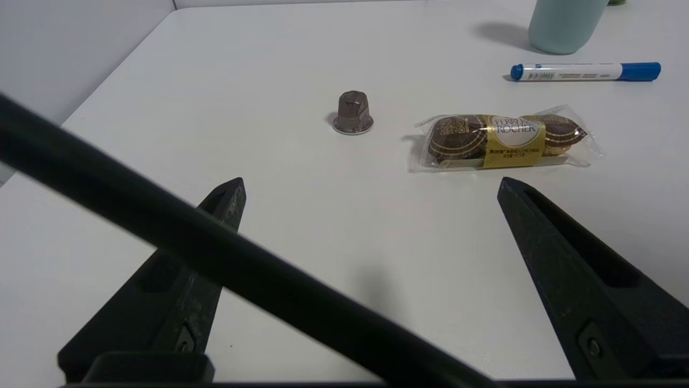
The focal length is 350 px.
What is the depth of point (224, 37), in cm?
46.1
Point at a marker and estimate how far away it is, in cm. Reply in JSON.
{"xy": [644, 70], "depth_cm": 33.9}
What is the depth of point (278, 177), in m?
0.259
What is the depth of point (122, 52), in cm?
42.5
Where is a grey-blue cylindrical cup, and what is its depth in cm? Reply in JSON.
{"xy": [566, 19], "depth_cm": 36.8}
